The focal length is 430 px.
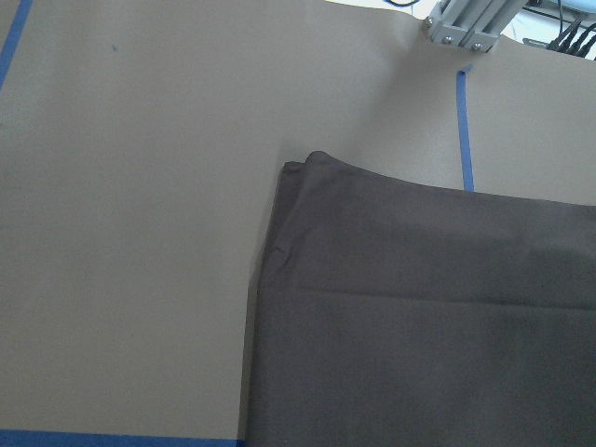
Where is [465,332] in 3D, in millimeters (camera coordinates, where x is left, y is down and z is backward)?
(-131, 84, -339)

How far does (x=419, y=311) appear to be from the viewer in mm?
337

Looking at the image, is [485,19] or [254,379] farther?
[485,19]

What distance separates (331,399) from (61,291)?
0.199 metres

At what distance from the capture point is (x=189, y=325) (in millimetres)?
302

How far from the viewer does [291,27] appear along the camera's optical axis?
1.345ft

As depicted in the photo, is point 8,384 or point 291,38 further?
point 291,38

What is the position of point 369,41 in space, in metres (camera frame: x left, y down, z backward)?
(-0.069, -0.180, -0.423)

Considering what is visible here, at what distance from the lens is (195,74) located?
0.371 m

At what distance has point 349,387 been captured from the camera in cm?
30.7

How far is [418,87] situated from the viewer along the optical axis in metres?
0.417

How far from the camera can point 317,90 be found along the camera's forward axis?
0.392 m

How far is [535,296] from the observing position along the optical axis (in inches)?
14.30

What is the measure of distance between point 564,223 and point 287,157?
261 mm

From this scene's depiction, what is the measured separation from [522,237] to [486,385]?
0.135m

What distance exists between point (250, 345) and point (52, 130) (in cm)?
22.0

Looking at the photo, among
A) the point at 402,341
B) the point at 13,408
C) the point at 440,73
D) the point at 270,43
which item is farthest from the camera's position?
the point at 440,73

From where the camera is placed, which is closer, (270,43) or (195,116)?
(195,116)

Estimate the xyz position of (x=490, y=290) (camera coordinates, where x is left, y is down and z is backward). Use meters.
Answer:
(-0.158, 0.053, -0.357)

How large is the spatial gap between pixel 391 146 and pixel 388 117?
0.099 feet

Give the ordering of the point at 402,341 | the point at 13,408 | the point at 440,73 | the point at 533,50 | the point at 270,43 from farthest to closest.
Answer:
the point at 533,50 > the point at 440,73 > the point at 270,43 > the point at 402,341 > the point at 13,408

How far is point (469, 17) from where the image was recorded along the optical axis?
407 millimetres

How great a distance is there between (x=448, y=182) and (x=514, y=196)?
6.6cm
